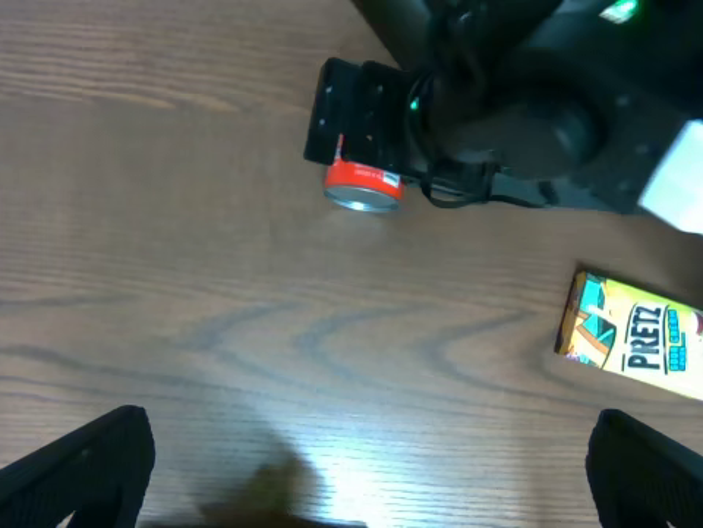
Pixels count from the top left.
- How far is it from point 630,122 over to the pretzel packet located at 649,352? Measure in centimetres.
- About 33.2 cm, straight-line.
- Estimate how far from the lens point 438,125 is. Measure in centimetres.
- Point 438,125 sits about 24.6 cm away.
- What depth does the camera see point 138,181 at? Measure in centimetres.
- Estimated at 45.2 cm.
- At what distance from the camera does the pretzel packet located at 649,352 appear? Measure in centimetres.
- Close to 40.0 cm.
- What's the camera's distance to point 246,104? Measure in centimetres.
- Its depth is about 46.3 cm.
